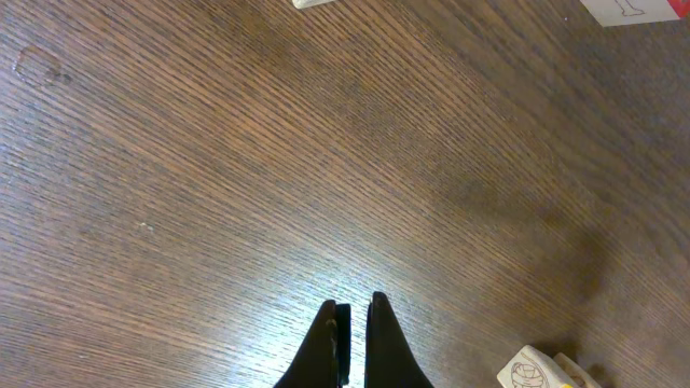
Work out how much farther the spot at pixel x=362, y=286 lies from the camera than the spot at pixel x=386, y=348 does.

10.1 cm

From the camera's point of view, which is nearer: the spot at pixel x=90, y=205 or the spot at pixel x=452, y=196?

The spot at pixel x=90, y=205

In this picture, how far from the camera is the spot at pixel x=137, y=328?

14.9 cm

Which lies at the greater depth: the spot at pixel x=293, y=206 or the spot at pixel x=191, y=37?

The spot at pixel x=293, y=206

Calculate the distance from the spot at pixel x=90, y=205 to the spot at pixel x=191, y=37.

7.1 cm

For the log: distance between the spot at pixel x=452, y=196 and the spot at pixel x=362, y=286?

6.0 cm

